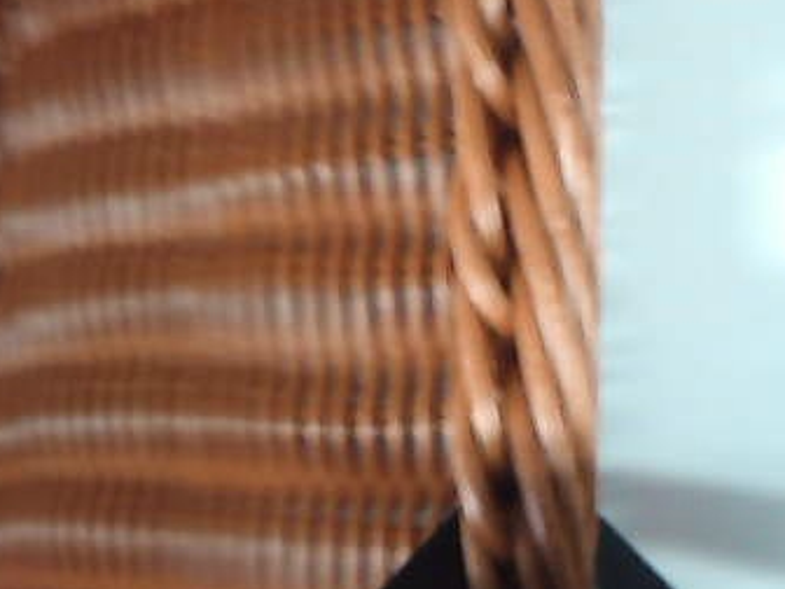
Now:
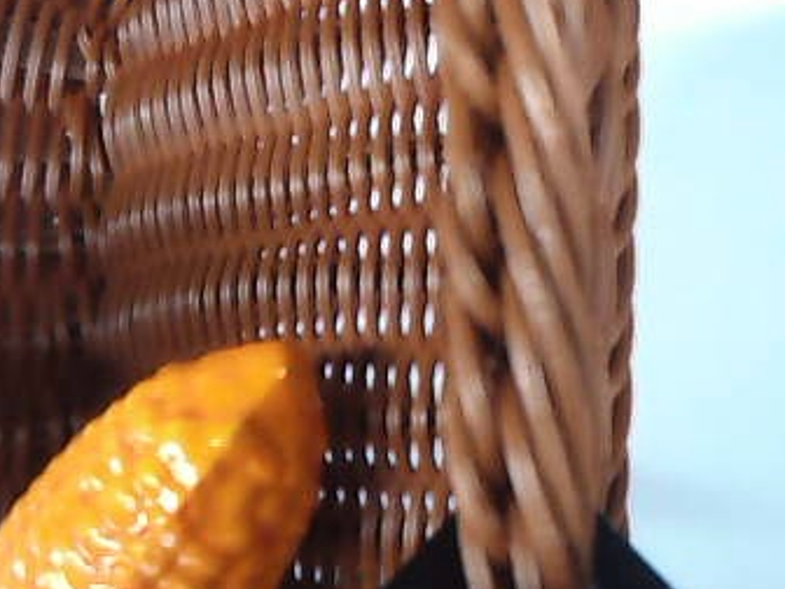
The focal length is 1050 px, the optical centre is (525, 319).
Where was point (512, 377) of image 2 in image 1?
moved
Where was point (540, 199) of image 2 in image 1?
moved
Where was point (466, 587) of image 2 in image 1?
on the gripper
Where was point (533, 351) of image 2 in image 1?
moved
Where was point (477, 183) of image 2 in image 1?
moved
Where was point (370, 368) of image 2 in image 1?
moved
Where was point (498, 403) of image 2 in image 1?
moved
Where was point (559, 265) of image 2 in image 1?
moved
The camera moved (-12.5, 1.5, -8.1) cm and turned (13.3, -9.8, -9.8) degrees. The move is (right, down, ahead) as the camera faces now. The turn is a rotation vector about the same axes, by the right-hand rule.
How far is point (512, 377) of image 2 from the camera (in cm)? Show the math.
Same point in image 1: it moved, so can't triangulate
Depth by eye: about 10.2 cm
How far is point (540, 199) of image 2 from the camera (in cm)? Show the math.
Same point in image 1: it moved, so can't triangulate
Depth by eye: about 10.1 cm
